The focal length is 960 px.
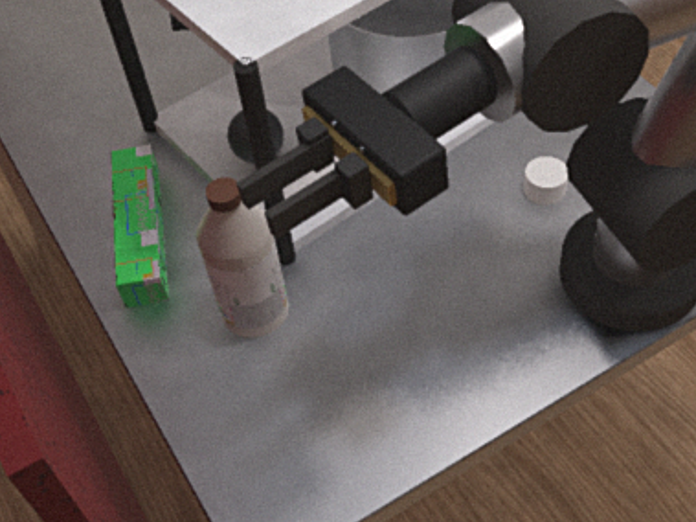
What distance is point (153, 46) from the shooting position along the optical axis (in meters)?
1.250

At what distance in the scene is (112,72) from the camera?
1224mm

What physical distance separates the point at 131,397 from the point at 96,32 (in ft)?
2.299

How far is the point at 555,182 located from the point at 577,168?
0.145 metres

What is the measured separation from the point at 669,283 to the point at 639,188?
0.475ft

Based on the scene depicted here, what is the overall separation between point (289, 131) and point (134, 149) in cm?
17.3

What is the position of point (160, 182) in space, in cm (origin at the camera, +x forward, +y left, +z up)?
(109.6, 21.1, 8.8)

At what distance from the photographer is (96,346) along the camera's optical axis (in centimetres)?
179.7

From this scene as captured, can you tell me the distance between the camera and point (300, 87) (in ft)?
3.792

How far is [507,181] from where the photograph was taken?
105.5 centimetres

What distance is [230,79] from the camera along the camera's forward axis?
1.174 metres

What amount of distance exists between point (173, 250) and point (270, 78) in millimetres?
268

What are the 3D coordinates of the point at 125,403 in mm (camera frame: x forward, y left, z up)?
(1714, 392, -251)

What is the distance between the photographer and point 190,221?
1.056 m

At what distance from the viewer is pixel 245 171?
1.075 meters

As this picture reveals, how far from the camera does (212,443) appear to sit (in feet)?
2.893

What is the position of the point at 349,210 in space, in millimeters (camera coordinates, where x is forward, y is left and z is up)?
(1035, -2, 54)
